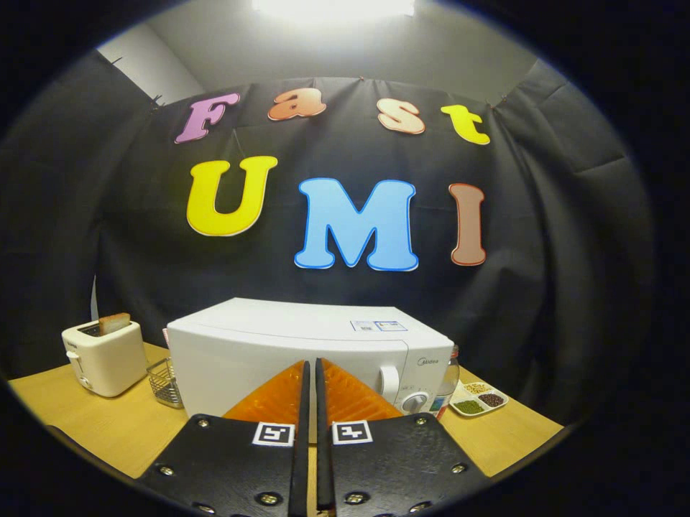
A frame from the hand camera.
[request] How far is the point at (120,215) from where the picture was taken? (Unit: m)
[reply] 0.580 metres.
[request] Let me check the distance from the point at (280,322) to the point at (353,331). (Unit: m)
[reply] Just about 0.117 metres.
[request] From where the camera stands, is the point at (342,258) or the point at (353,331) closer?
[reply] The point at (353,331) is in front.
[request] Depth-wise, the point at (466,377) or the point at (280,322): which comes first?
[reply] The point at (280,322) is closer.
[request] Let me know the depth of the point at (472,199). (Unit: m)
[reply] Somewhere near 0.682 metres.
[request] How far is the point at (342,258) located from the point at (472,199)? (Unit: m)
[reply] Best guess: 0.493 metres.
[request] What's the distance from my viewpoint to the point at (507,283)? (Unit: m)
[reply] 0.639 metres or so.
